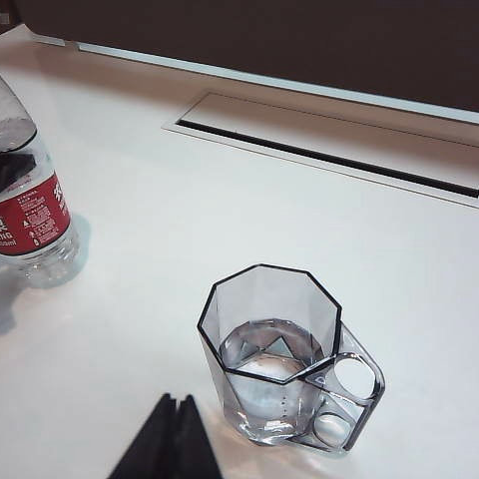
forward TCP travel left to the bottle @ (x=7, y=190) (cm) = 23.4
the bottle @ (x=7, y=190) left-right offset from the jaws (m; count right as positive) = -0.151
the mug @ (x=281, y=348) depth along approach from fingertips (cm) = 17.9
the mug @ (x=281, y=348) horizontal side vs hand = right
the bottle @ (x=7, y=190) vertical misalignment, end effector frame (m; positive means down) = 0.061
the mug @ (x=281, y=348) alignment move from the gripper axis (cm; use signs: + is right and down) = [4.9, 16.1]
